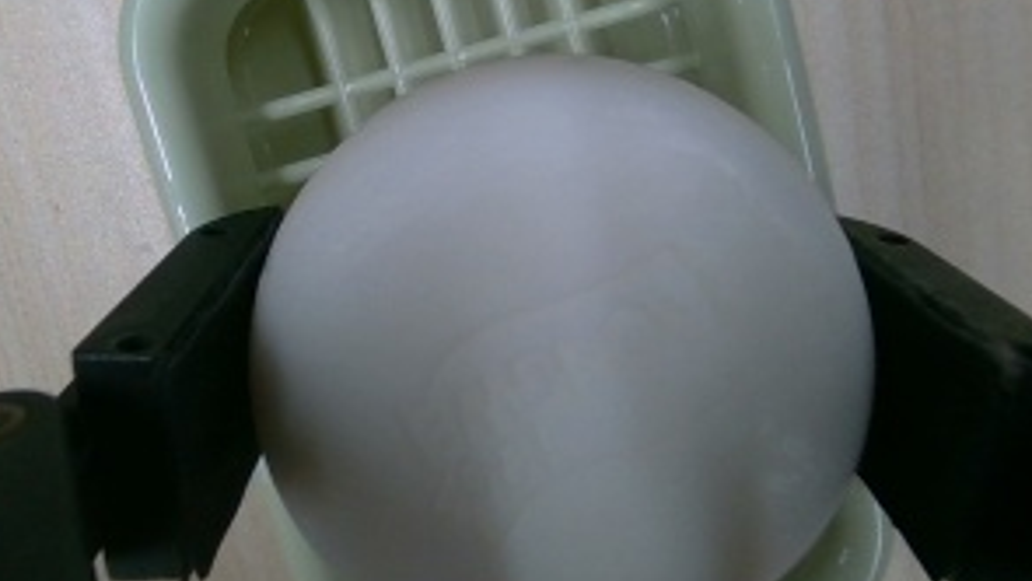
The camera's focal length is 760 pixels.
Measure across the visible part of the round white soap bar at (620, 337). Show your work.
True size ≈ 5.7 cm
Endpoints: (253, 337), (869, 337)
Size in the image = 869 - 253 = 616 px
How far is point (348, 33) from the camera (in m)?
0.113
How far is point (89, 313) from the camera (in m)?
0.136
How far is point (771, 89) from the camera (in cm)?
9.7
